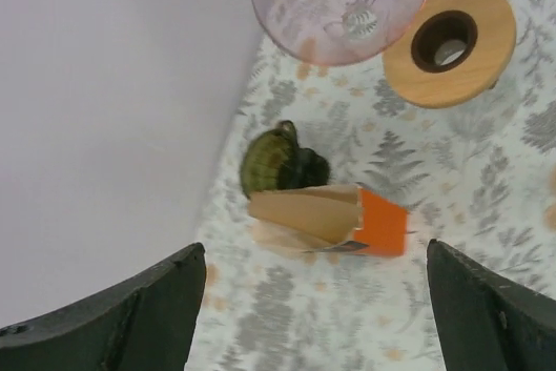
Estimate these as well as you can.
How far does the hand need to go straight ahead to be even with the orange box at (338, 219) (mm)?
~167 millimetres.
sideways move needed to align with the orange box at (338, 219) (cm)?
Right 2.1 centimetres.
